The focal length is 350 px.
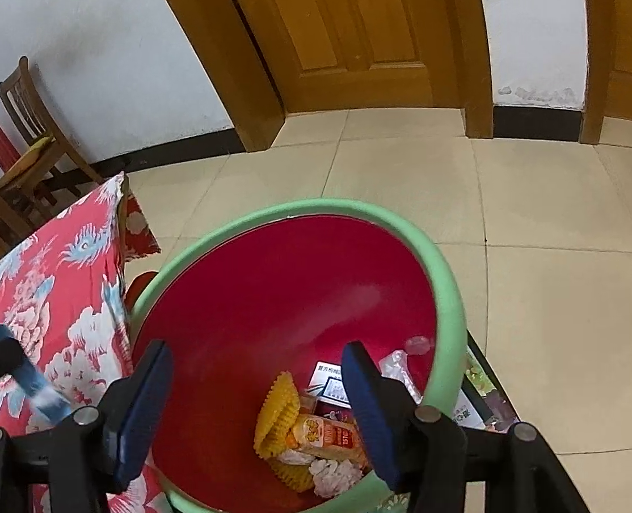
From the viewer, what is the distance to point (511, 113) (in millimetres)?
973

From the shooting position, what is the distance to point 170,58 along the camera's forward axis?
3.644 ft

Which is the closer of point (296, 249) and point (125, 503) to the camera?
point (125, 503)

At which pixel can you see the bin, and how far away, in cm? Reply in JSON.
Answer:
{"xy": [449, 313], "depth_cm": 16.6}

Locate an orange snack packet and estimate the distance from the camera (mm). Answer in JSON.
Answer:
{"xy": [321, 435], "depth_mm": 323}

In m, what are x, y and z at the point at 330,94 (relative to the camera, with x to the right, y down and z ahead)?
(0.081, -0.689, 1.380)

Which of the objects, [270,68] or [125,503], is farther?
[270,68]

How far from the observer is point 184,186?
1.415m

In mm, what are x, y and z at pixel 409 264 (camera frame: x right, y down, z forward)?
(63, 5, 229)

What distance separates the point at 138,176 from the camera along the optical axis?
1.644m

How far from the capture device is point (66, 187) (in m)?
1.806

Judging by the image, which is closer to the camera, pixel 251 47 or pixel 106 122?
pixel 251 47

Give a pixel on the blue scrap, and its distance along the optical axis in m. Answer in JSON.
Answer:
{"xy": [43, 393], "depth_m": 0.130}

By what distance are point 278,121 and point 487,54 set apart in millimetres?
941

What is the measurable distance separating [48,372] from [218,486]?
0.170m

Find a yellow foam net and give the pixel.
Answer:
[276,407]

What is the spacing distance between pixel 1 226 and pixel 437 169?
172.9cm

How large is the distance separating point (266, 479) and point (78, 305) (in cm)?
26.2

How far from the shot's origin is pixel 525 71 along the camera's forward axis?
0.846 metres

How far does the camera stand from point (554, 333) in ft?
2.091

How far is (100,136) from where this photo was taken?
4.989 feet

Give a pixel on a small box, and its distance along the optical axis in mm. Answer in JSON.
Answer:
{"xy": [330, 384], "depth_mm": 410}
